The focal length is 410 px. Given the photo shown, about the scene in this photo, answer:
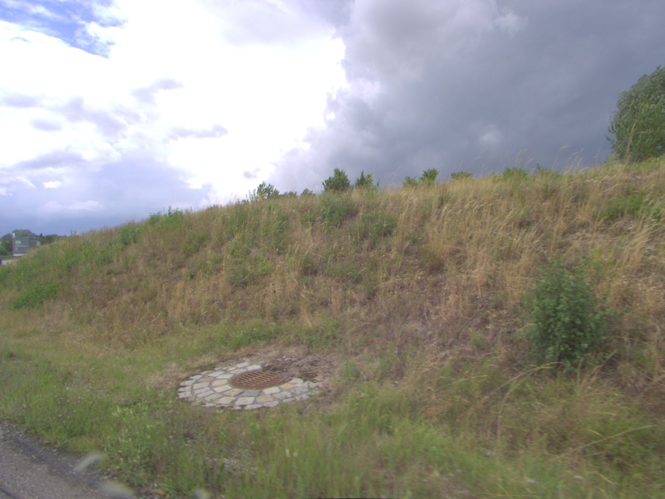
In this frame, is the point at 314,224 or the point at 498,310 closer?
the point at 498,310

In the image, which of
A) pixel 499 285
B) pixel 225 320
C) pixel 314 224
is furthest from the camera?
pixel 314 224

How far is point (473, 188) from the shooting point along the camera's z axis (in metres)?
9.38

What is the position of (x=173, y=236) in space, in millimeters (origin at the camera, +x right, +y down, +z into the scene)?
(-5216, -394, 13639)

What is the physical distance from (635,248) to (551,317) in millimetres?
2323

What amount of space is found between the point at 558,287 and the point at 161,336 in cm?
706

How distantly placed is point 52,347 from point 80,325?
82.5 inches

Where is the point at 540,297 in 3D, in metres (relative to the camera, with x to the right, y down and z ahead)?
(2.58, 0.57, 4.95)

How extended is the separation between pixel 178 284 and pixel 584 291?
8.44m

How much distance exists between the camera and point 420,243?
26.0ft

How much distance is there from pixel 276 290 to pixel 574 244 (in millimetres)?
5423

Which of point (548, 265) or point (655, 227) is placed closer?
point (548, 265)

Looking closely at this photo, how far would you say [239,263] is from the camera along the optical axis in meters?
9.90

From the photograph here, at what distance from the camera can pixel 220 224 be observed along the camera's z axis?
40.7 feet

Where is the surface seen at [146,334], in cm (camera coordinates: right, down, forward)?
(-368, 163, 823)

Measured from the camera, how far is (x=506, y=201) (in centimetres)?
799

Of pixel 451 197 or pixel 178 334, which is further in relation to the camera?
pixel 451 197

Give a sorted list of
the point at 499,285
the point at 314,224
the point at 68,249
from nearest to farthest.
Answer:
the point at 499,285
the point at 314,224
the point at 68,249

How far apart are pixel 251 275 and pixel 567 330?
643 cm

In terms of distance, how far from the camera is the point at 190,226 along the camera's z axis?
14148 millimetres

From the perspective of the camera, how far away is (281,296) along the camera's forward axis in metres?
7.97

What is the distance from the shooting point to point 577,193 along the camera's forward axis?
24.0ft

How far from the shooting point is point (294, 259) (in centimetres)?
855
